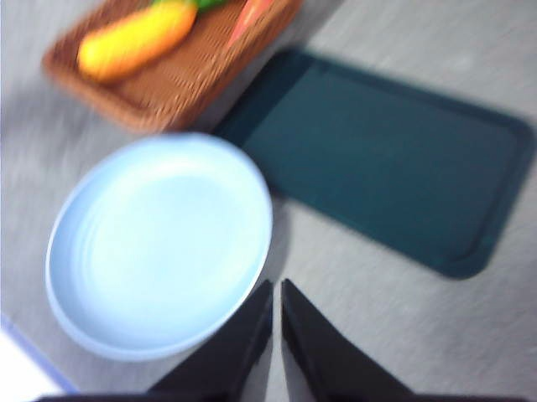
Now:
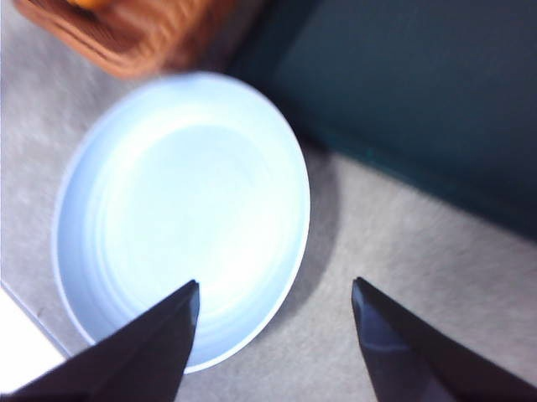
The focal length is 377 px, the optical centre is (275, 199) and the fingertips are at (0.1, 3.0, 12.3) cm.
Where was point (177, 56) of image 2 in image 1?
[176, 122]
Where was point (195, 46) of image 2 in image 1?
[189, 117]
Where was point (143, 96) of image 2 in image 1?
[144, 147]
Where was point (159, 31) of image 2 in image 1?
[165, 105]
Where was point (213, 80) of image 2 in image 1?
[203, 141]
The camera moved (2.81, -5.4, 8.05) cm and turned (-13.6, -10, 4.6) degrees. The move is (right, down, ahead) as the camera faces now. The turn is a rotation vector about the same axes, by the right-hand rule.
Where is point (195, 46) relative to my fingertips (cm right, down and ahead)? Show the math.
In image 1: (189, 117)
Lens distortion: small
With the camera's turn undone = (189, 117) rotated by (13.6, 10, -4.6) degrees = (242, 25)
Shift in x = 242 - 195 = 47 px
Pixels from centre = 242 - 275 = -33 px
Depth = (focal length × move right - pixels from centre × move ahead) / shift = (377 × 2.81 - (-33) × 8.05) / 47 = (1059.37 - (-265.65)) / 47 = 1325.02 / 47 = 28.2 cm
Right of the camera = (x - centre x) × depth / focal length = (195 - 275) × 28.2 / 377 = -6.0 cm
Down from the camera = (y - centre y) × depth / focal length = (46 - 199) × 28.2 / 377 = -11.4 cm
Offset = (right, down, depth) - fingertips = (-6.0, -11.4, 28.2) - (0.1, 3.0, 12.3) = (-6.1, -14.4, 15.9) cm
Between the fingers? no
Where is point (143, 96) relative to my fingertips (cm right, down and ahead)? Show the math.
In image 1: (144, 147)
Lens distortion: small
With the camera's turn undone = (144, 147) rotated by (13.6, 10, -4.6) degrees = (202, 64)
Shift in x = 202 - 143 = 59 px
Pixels from centre = 202 - 275 = -73 px
Depth = (focal length × move right - pixels from centre × move ahead) / shift = (377 × 2.81 - (-73) × 8.05) / 59 = (1059.37 - (-587.65)) / 59 = 1647.02 / 59 = 27.9 cm
Right of the camera = (x - centre x) × depth / focal length = (143 - 275) × 27.9 / 377 = -9.8 cm
Down from the camera = (y - centre y) × depth / focal length = (96 - 199) × 27.9 / 377 = -7.6 cm
Offset = (right, down, depth) - fingertips = (-9.8, -7.6, 27.9) - (0.1, 3.0, 12.3) = (-9.9, -10.6, 15.6) cm
Between the fingers? no
